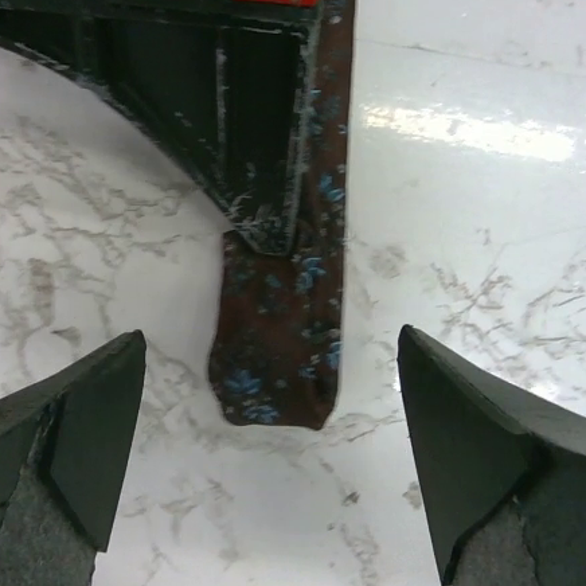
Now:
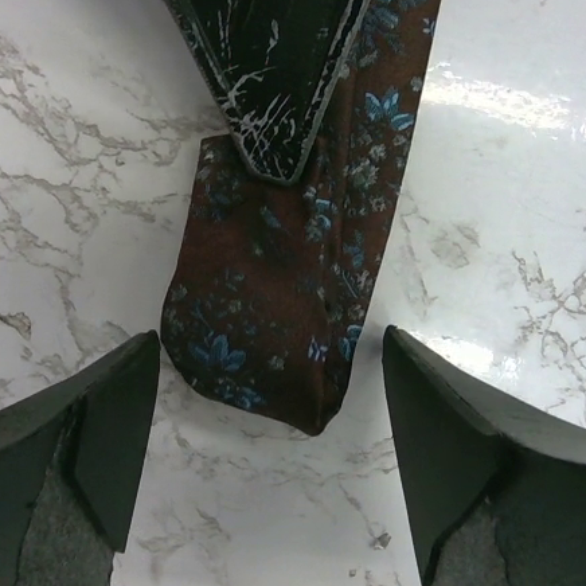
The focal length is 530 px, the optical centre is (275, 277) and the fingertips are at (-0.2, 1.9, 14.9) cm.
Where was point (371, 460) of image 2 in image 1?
[338, 431]
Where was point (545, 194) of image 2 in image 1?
[452, 219]
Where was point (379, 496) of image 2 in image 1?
[347, 461]
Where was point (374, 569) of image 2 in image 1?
[348, 522]
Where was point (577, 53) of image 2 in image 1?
[464, 116]
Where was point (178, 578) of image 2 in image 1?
[193, 534]
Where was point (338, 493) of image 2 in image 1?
[314, 460]
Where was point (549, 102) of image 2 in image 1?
[447, 152]
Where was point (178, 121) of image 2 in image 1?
[178, 184]
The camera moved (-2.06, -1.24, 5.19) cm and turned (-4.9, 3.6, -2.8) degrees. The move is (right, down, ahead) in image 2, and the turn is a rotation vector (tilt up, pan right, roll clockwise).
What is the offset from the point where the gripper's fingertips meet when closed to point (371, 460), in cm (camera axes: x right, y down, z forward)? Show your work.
Same point in image 1: (338, 431)
Lens distortion: small
Corrected for the turn = (338, 431) rotated by (4.9, -3.6, 2.8) degrees = (297, 384)
Shift in y = 384 − 460 = -76 px
Pixels from centre = 384 − 277 = 107 px
Depth = (focal length × move down − pixels from centre × move ahead) / shift = (530 × (-1.24) − 107 × 5.19) / (-76) = (-657.2 − 555.33) / (-76) = -1212.53 / (-76) = 16.0 cm
Right of the camera = (x − centre x) × depth / focal length = (371 − 275) × 16.0 / 530 = 2.9 cm
Down from the camera = (y − centre y) × depth / focal length = (460 − 277) × 16.0 / 530 = 5.5 cm
From the fingertips = (right, down, depth) − fingertips = (2.9, 5.5, 16.0) − (-0.2, 1.9, 14.9) = (3.1, 3.6, 1.1) cm
Between the fingers? no
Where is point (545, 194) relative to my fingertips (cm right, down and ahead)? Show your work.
Same point in image 1: (452, 219)
Lens distortion: small
Corrected for the turn = (452, 219) rotated by (4.9, -3.6, 2.8) degrees = (421, 182)
Shift in x = 421 − 545 = -124 px
Pixels from centre = 421 − 275 = 146 px
Depth = (focal length × move right − pixels from centre × move ahead) / shift = (530 × (-2.06) − 146 × 5.19) / (-124) = (-1091.8 − 757.74) / (-124) = -1849.54 / (-124) = 14.9 cm
Right of the camera = (x − centre x) × depth / focal length = (545 − 275) × 14.9 / 530 = 7.6 cm
Down from the camera = (y − centre y) × depth / focal length = (194 − 277) × 14.9 / 530 = -2.3 cm
From the fingertips = (right, down, depth) − fingertips = (7.6, -2.3, 14.9) − (-0.2, 1.9, 14.9) = (7.8, -4.2, 0.0) cm
Between the fingers? no
